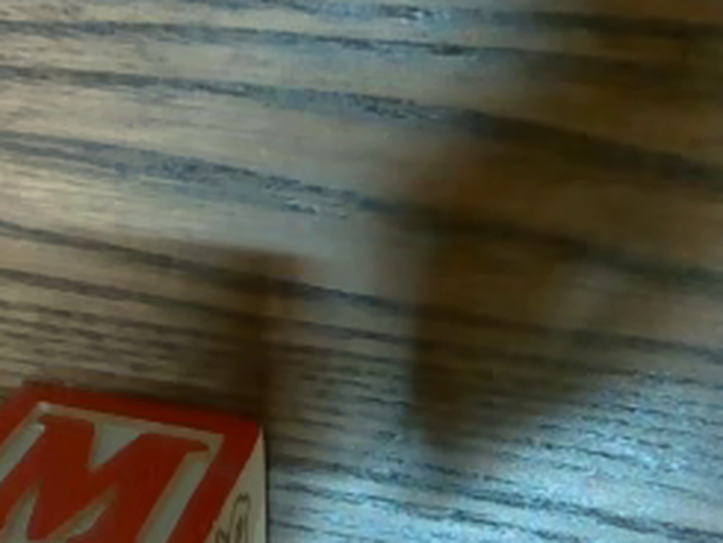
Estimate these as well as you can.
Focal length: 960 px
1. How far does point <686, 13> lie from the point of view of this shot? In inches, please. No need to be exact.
3 in
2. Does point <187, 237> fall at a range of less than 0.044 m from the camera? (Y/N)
N
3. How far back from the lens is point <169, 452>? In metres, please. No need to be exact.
0.10 m
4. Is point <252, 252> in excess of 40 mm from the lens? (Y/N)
Y
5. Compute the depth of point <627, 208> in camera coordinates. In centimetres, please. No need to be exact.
9 cm
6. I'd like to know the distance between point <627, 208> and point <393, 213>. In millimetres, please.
21 mm
